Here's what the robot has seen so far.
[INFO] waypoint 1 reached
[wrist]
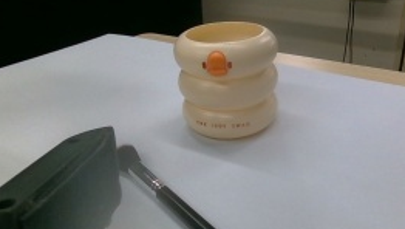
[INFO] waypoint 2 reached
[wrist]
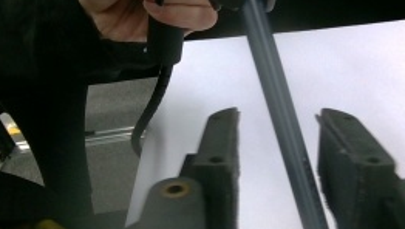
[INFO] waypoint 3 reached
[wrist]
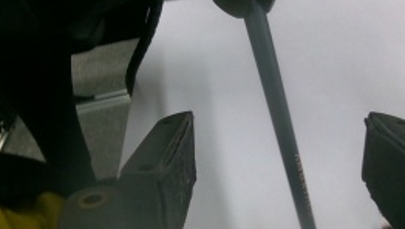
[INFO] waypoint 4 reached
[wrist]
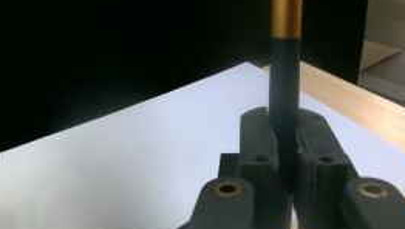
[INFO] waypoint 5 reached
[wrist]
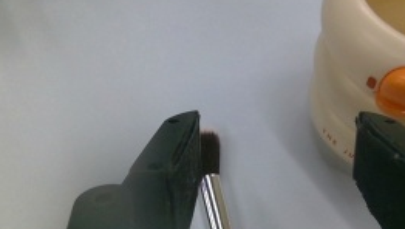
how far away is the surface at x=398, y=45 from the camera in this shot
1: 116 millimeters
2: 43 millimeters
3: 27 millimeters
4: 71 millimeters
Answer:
1
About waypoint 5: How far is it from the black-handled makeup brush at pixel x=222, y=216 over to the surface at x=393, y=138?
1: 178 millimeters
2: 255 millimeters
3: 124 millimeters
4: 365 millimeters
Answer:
3
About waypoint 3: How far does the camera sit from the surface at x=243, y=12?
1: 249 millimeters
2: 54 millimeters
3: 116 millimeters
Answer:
3
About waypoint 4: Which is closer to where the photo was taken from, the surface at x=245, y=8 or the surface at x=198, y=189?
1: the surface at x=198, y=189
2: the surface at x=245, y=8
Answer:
1
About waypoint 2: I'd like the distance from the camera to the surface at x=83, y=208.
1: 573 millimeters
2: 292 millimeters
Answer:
1
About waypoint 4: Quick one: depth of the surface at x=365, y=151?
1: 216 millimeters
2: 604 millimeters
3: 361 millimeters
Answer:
3
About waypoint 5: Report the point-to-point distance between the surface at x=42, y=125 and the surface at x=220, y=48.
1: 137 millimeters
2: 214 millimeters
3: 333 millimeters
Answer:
1
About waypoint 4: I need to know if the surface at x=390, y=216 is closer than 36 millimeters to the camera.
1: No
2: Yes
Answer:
1
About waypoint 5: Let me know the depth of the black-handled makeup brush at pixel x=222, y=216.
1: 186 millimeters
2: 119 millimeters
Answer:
1
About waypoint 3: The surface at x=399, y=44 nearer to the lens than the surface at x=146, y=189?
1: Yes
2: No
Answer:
2
